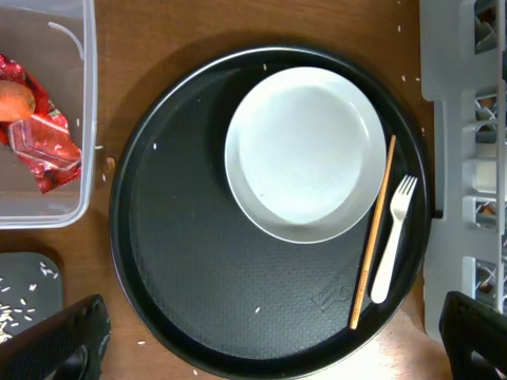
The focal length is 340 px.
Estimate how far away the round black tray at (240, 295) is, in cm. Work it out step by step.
True size: about 35.9 cm
Edges: (111, 212), (430, 212)
Size in pixels = 430 - 111 = 319 px
Distance = focal length * true size / size in pixels = 340 * 35.9 / 319 = 38.3 cm
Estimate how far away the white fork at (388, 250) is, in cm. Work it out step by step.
True size: about 16.1 cm
Edges: (375, 302), (408, 175)
Size in pixels = sqrt((408 - 375)^2 + (302 - 175)^2) = 131 px
Distance = focal length * true size / size in pixels = 340 * 16.1 / 131 = 41.8 cm
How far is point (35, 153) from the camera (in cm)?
29.2
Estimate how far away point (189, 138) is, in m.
0.342
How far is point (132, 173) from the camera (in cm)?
32.2
